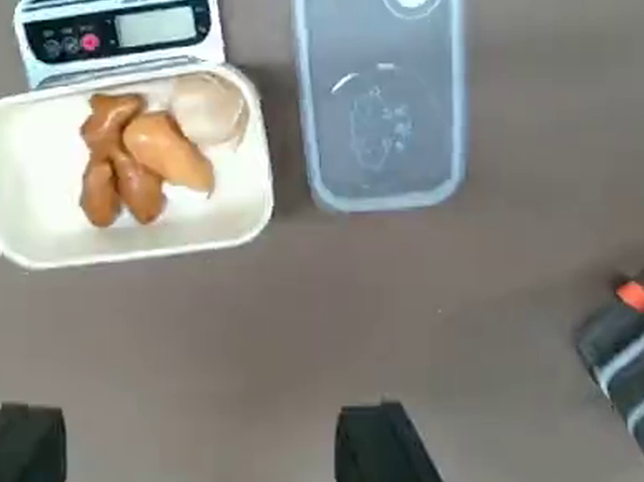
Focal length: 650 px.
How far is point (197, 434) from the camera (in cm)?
60.1
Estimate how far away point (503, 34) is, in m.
0.439
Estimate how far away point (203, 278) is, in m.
0.538
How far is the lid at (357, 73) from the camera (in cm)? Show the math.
True size: about 11.5 cm
Edge pixels: (300, 76), (465, 70)
Apparent size = sqrt((465 - 300)^2 + (76 - 70)^2) = 165 px
Distance = focal length * true size / apparent size = 650 * 11.5 / 165 = 45.3 cm
